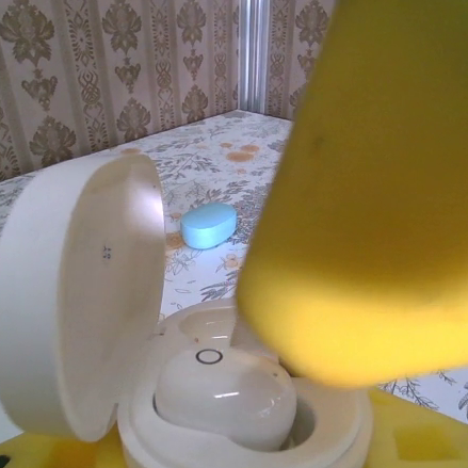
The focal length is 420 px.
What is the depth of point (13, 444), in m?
0.065
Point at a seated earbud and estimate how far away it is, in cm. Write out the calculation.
Position in the image: (231, 392)
Edges: (161, 372), (295, 414)
Span in pixels = √((295 - 161)² + (414 - 372)²) = 140 px
Physical span ≈ 2.1 cm
Distance = focal length · physical span / span in pixels = 420 · 2.1 / 140 = 6.3 cm
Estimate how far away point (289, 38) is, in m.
0.762
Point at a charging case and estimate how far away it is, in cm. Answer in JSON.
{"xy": [80, 347], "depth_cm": 5.6}
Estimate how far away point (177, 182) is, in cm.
51.6
